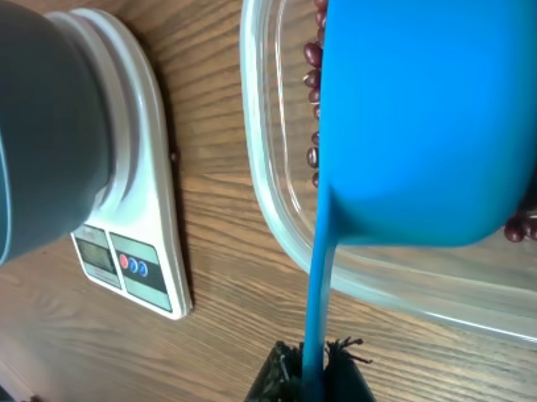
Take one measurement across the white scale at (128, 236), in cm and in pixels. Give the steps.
Real span ≈ 21.8 cm
Opposite edges: (93, 9), (136, 302)
Span in the image = √((136 − 93)² + (302 − 9)²) = 296 px
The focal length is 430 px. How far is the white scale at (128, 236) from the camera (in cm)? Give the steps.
Distance = focal length × real span ÷ span in the image = 430 × 21.8 ÷ 296 = 31.7 cm
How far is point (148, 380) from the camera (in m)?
0.401
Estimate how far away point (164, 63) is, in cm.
28.4
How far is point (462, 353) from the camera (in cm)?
19.4
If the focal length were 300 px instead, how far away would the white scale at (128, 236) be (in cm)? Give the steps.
Distance = focal length × real span ÷ span in the image = 300 × 21.8 ÷ 296 = 22.1 cm
